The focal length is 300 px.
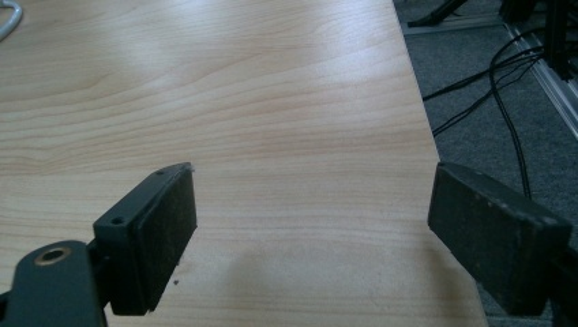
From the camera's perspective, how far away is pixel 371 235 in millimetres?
113

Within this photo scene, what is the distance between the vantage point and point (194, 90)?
182 millimetres

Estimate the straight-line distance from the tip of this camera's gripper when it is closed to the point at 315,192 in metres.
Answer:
0.016

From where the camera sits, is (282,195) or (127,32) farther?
(127,32)

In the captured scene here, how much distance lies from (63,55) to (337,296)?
280 millimetres

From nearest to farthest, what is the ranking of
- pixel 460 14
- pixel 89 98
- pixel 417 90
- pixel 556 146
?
pixel 417 90
pixel 89 98
pixel 556 146
pixel 460 14

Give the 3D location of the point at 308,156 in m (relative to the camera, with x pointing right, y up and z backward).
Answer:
(0.009, 0.003, -0.138)

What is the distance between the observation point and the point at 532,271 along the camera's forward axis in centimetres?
6.1

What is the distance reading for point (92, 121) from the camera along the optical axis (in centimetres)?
18.4

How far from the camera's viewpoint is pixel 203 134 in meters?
0.159

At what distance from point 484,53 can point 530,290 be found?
1.258 metres

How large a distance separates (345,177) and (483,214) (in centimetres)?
6.2

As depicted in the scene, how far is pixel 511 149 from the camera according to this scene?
0.832 m

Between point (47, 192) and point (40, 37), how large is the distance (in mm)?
197

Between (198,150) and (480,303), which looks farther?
(198,150)

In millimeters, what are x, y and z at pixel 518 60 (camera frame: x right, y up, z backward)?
(779, 347, -994)

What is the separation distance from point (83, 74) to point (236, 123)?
0.145 m

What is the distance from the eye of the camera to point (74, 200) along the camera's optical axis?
5.93 inches

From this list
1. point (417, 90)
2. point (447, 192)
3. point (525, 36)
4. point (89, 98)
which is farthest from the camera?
point (525, 36)

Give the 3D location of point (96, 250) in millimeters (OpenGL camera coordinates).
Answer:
(-43, -19, -65)

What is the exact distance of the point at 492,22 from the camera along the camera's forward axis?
112.7 cm

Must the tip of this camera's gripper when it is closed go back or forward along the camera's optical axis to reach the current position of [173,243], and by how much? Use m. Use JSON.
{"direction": "back", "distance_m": 0.030}

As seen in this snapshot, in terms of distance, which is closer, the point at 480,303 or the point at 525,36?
the point at 480,303

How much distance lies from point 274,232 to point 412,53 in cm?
120.2

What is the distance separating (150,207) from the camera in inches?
2.81

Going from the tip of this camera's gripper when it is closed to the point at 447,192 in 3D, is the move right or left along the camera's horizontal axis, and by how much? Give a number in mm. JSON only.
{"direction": "right", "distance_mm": 36}

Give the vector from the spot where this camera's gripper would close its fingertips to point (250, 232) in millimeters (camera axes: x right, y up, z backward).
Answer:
(-25, -22, -10)
